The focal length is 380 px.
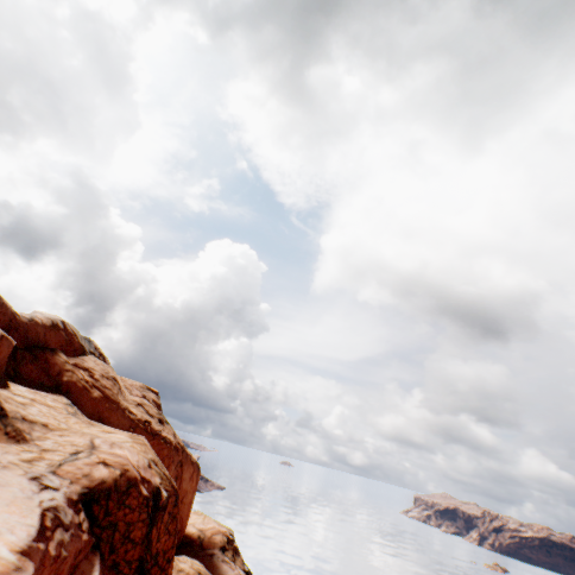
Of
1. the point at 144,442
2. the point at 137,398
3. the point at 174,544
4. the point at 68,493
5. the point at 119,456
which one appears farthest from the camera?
the point at 137,398

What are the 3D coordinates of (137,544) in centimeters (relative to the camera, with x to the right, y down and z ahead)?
(-639, 1076, 1621)

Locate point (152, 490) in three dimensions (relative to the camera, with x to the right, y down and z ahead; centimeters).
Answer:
(-666, 984, 1872)

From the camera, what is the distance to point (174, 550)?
20187 mm

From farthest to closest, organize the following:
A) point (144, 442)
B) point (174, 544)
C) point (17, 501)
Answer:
point (144, 442), point (174, 544), point (17, 501)

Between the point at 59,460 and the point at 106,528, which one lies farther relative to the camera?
the point at 59,460

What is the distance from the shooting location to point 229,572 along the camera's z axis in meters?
36.5

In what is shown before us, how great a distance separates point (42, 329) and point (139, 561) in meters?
19.4

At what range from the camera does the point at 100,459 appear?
17801mm

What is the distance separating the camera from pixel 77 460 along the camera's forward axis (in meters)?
17.1

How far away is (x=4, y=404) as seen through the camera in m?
17.8

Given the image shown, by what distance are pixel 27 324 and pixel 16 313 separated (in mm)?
1325

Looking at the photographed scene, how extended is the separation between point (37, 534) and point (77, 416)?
38.6 ft

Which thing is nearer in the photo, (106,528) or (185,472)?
(106,528)

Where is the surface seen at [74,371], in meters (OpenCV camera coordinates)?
(-16.42, 6.39, 28.46)

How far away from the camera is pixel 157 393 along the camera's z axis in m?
49.4

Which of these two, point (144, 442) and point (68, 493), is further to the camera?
point (144, 442)

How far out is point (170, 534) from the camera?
785 inches

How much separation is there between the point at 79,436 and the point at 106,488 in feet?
14.1

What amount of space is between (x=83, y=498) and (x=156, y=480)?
4825 millimetres

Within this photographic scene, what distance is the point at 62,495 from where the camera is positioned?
1459cm

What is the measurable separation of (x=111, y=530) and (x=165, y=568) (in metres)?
5.89

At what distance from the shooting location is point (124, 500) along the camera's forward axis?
54.8 ft
